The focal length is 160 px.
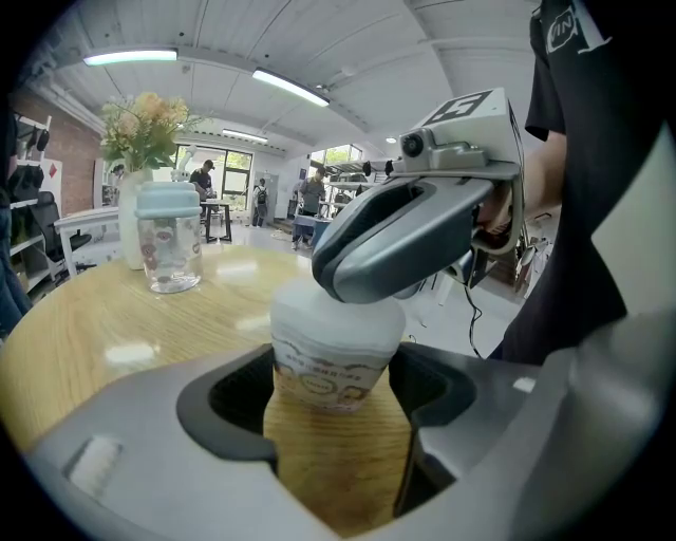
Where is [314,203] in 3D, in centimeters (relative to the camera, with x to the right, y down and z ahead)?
(-36.3, -120.8, 285.4)

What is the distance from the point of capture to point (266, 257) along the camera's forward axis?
374mm

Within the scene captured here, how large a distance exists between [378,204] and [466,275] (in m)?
0.101

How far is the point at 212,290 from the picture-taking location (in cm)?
19.5

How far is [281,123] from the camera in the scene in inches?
122.02

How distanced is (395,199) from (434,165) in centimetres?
4.5

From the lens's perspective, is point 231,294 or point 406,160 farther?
point 231,294

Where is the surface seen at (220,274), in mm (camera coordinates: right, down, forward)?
(-197, 12, 242)

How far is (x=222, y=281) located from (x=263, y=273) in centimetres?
7.9

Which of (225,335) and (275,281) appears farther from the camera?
(275,281)

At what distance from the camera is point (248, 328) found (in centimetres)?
15.3

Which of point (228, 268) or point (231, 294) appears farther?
point (228, 268)

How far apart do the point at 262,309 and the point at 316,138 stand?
5374 millimetres

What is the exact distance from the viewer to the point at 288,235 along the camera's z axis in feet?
14.058

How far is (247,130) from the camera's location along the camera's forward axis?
3128mm

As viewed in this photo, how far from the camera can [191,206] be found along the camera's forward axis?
6.58 inches

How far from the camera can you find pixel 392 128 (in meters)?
2.581
